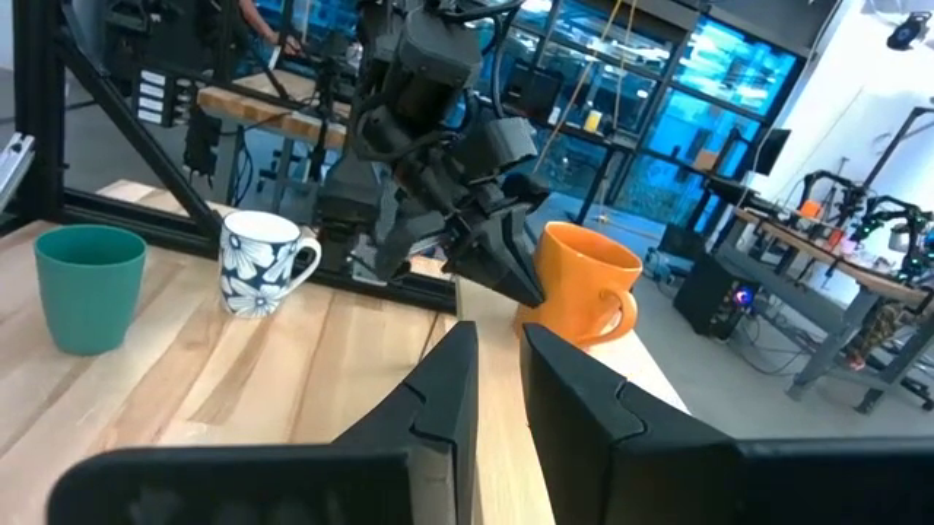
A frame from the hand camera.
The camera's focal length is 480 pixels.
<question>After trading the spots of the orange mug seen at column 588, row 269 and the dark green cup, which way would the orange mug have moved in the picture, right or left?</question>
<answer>left</answer>
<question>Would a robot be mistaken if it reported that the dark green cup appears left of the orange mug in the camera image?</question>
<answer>no</answer>
